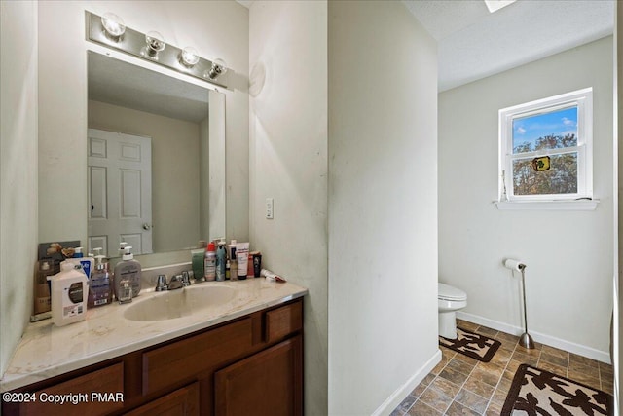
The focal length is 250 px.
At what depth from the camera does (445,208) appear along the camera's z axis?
281cm

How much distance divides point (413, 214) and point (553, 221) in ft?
4.63

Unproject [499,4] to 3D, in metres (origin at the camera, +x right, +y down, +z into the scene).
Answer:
(1.20, -1.29, 1.61)

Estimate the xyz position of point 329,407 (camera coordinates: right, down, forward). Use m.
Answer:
(0.08, 0.92, 1.18)

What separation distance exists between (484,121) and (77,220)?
3194mm

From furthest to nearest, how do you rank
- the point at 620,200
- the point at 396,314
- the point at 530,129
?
the point at 530,129, the point at 396,314, the point at 620,200

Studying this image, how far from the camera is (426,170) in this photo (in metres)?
1.85

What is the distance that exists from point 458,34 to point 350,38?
1.20 meters

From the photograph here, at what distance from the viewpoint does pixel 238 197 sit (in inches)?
63.0

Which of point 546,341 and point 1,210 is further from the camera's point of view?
point 546,341

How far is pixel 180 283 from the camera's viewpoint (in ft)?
4.19

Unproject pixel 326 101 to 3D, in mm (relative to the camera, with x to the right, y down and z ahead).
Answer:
(69, -486, 1162)

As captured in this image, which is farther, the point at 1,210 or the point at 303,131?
the point at 303,131

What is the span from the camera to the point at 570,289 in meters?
2.07

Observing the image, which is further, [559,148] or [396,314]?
[559,148]

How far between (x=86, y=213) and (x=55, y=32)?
2.47 ft

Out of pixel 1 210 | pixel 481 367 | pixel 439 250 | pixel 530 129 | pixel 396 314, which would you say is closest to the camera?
pixel 1 210

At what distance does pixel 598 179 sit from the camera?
1.93 metres

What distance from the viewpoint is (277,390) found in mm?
1165

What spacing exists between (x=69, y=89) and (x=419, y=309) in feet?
7.43

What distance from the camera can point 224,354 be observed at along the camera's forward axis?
0.98m

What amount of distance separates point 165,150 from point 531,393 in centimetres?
266

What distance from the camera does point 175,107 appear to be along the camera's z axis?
1.41m
